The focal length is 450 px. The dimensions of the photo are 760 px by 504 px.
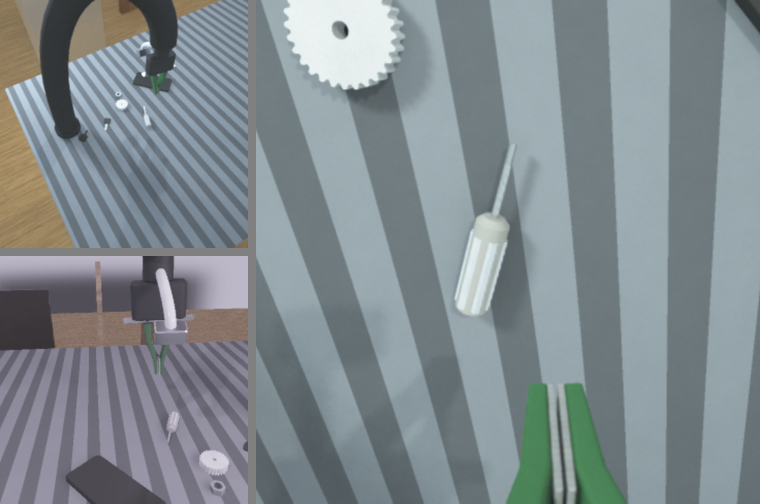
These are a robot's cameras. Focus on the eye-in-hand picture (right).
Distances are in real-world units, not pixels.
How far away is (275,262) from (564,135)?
167 millimetres

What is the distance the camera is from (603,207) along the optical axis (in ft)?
0.712

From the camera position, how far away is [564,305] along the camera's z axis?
242 millimetres

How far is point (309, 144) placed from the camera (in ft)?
0.711

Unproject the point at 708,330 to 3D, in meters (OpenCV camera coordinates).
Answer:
(0.110, 0.043, 0.241)

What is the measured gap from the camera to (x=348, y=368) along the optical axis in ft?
0.895

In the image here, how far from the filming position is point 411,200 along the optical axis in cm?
22.4

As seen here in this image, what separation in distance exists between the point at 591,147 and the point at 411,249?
0.345ft

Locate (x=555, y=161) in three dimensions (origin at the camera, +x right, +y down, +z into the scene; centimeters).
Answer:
(2.3, -4.3, 20.9)

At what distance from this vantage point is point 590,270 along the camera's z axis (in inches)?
9.13

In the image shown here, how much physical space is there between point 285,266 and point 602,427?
208mm

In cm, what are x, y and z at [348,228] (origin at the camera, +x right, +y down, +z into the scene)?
(-8.1, -1.2, 23.4)

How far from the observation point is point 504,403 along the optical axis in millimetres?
275

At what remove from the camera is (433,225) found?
0.750 ft

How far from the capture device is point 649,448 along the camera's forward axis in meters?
0.281

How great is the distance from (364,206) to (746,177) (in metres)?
0.186
